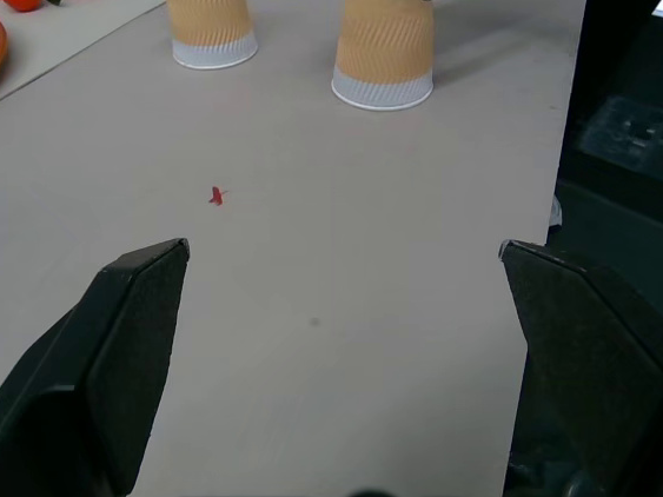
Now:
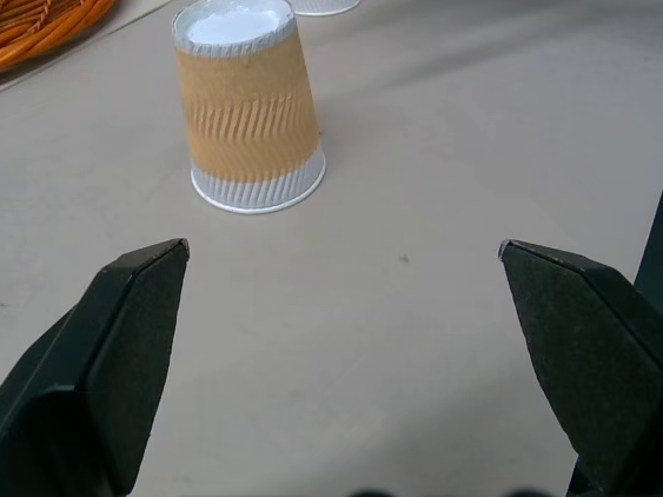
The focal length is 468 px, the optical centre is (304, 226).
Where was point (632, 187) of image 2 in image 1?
[524, 221]
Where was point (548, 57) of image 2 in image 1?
[437, 97]
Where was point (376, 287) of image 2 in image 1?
[289, 358]
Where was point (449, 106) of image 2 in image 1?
[349, 155]
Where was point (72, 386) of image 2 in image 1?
on the gripper
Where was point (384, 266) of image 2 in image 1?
[296, 333]
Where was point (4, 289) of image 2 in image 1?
out of view
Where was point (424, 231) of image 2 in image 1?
[334, 290]
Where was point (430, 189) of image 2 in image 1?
[337, 243]
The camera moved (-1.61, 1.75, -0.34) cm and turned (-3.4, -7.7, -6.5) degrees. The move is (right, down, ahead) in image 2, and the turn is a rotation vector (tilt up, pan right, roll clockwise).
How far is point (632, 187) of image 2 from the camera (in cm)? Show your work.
Same point in image 1: (524, 221)
Lens distortion: small
Without the rotation = (524, 221) rotated by (3.4, 7.7, 6.5) degrees = (607, 222)
Shift in y = 222 - 187 = 35 px
Pixels from centre = 222 - 226 = -4 px
Depth = (focal length · move down - pixels from centre · move ahead) / shift = (468 · 1.75 - (-4) · (-0.34)) / 35 = (819 - 1.36) / 35 = 817.64 / 35 = 23.4 cm
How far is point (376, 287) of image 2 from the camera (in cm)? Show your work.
Same point in image 1: (289, 358)
Lens distortion: small
Without the rotation = (289, 358) rotated by (3.4, 7.7, 6.5) degrees = (339, 330)
Shift in y = 330 - 287 = 43 px
Pixels from centre = 330 - 226 = 104 px
Depth = (focal length · move down - pixels from centre · move ahead) / shift = (468 · 1.75 - 104 · (-0.34)) / 43 = (819 - (-35.36)) / 43 = 854.36 / 43 = 19.9 cm
